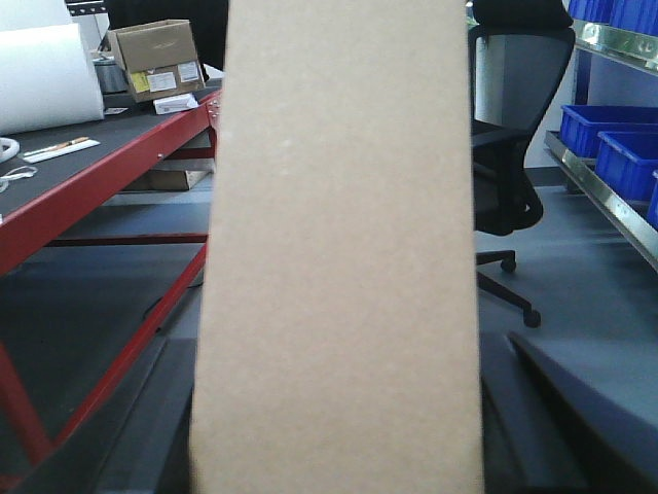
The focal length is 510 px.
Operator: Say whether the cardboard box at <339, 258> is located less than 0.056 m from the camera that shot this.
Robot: nope
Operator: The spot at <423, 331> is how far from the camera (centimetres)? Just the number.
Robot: 8.5
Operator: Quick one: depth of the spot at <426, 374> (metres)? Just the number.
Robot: 0.084
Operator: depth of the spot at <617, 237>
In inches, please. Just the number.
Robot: 88.9
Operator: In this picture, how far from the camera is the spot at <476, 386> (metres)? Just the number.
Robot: 0.083
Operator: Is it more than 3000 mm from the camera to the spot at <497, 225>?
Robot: nope
